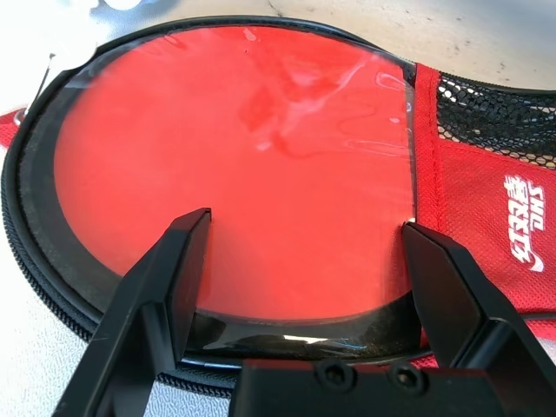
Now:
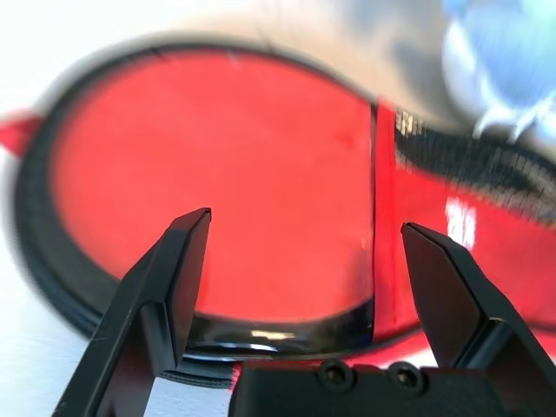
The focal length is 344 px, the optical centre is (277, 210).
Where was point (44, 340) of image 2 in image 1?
[46, 343]
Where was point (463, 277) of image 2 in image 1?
on the gripper
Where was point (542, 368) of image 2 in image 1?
on the gripper
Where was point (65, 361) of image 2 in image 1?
[69, 368]
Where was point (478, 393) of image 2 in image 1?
on the gripper
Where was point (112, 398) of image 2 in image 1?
on the gripper
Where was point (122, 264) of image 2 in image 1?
[125, 258]
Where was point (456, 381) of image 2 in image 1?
on the gripper
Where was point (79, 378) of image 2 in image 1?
on the gripper
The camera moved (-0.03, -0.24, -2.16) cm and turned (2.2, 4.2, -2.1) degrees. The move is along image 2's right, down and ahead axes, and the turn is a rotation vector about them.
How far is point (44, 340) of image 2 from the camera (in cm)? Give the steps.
Same point in image 1: (46, 343)
Lens distortion: small
With the camera's turn undone = (46, 343) rotated by (-2.2, -4.2, 2.1) degrees = (-2, 357)
Disparity in x = -2 - 44 = -46 px
Pixels from centre = -2 - 277 = -279 px
Depth = (focal length × move right - pixels from centre × move ahead) / disparity = (344 × (-0.03) - (-279) × (-2.16)) / (-46) = (-10.32 - 602.64) / (-46) = -612.96 / (-46) = 13.3 cm
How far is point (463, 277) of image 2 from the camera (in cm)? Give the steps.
Same point in image 1: it moves with the camera, so can't triangulate
Depth by eye ≈ 8.9 cm
